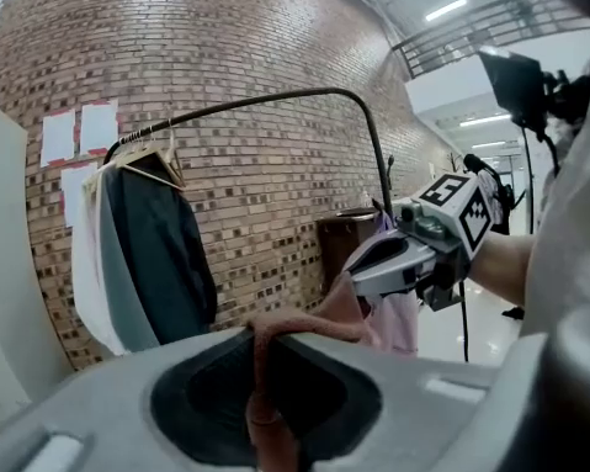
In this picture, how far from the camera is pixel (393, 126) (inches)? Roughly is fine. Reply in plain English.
Seen from the camera, pixel (393, 126) lies at a depth of 88 in.

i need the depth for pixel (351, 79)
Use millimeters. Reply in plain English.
Pixel (351, 79) sits 1735 mm from the camera.

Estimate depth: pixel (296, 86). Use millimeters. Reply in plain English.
Measured from the camera, pixel (296, 86) is 1289 mm away.

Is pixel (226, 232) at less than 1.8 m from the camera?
yes

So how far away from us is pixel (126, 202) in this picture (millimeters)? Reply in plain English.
From the viewpoint of this photo, pixel (126, 202) is 337 mm away.

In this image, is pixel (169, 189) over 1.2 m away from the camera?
no

